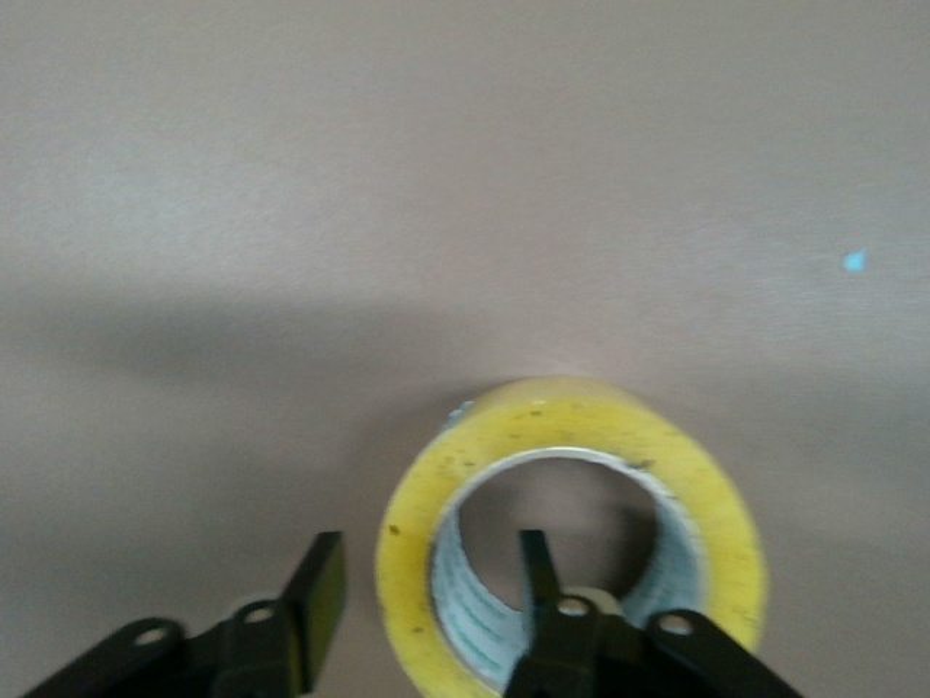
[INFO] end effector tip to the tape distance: 0.02 m.
